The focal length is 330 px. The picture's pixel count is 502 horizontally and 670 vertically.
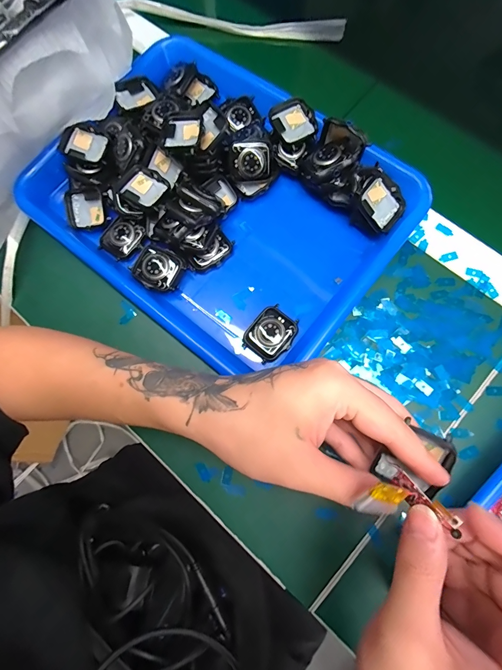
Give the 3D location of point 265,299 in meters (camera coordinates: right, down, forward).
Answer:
(0.014, -0.033, 0.304)

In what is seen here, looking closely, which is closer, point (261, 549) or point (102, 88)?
point (261, 549)

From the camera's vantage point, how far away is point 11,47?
250 mm

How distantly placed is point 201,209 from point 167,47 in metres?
0.203

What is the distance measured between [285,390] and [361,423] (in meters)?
0.043

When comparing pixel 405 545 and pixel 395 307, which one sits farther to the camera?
pixel 395 307

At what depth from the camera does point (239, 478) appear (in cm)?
27.7

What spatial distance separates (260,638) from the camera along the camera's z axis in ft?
1.155

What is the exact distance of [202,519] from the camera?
36.3cm

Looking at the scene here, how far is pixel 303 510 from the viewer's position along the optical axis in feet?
0.882

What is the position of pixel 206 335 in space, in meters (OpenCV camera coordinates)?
(-0.041, 0.001, 0.296)

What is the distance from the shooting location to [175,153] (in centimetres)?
29.3

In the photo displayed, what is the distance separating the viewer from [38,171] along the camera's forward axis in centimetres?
32.6

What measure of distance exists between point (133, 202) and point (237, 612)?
0.411 meters

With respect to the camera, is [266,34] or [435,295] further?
[266,34]

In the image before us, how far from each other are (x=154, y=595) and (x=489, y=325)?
396 millimetres

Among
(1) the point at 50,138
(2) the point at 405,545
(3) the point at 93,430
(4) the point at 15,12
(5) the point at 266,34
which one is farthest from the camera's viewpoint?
(3) the point at 93,430

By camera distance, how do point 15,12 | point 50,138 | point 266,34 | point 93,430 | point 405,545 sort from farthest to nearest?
point 93,430 > point 266,34 > point 50,138 > point 15,12 > point 405,545

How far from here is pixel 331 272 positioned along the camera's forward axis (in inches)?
12.07

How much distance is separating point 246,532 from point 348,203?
11.71 inches

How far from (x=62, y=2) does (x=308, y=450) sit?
1.229 ft

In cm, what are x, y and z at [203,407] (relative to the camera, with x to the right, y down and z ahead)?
(-2.7, 4.1, 18.4)

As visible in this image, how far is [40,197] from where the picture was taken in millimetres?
335
